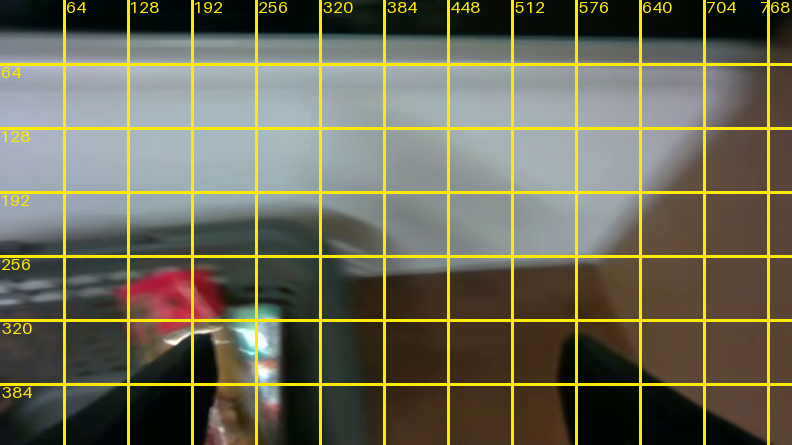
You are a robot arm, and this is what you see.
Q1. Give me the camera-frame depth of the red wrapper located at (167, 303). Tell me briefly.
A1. Looks like 37.2 centimeters.

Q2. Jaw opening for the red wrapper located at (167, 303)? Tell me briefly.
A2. 5.8 centimeters or so.

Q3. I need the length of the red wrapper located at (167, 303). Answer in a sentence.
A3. I'd guess 8.8 centimeters.

